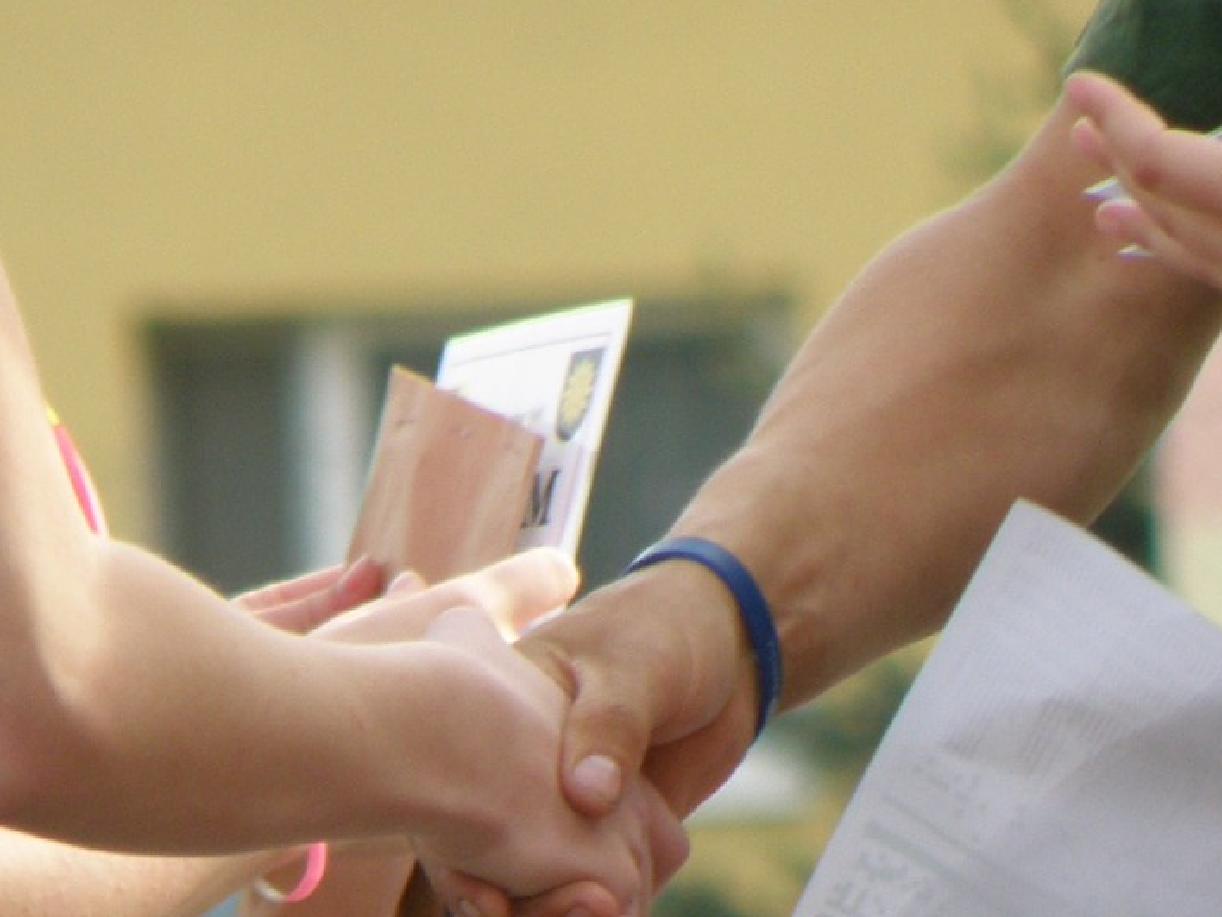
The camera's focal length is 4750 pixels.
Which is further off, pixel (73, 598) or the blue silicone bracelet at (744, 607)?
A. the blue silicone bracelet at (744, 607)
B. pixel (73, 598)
A.
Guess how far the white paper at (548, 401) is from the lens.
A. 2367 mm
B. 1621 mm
B.
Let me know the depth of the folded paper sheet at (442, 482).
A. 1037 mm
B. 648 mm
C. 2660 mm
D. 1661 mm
D.
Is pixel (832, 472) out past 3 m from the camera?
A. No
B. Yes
A.
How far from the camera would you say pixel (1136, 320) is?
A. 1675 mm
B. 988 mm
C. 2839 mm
A.
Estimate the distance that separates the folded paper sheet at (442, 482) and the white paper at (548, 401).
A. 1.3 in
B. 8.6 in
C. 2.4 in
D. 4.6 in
C.
